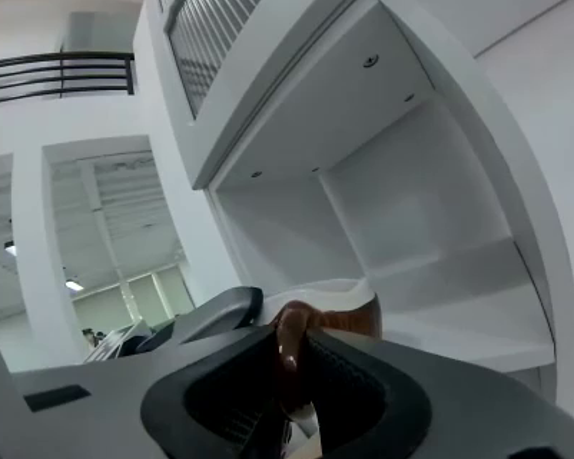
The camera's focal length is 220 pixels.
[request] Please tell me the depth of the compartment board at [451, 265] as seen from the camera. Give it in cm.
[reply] 26.7 centimetres
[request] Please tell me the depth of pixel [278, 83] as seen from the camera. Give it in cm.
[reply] 15.2 centimetres
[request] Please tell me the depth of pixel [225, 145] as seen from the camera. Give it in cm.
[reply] 21.4 centimetres
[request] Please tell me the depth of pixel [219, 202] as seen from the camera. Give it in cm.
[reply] 27.0 centimetres
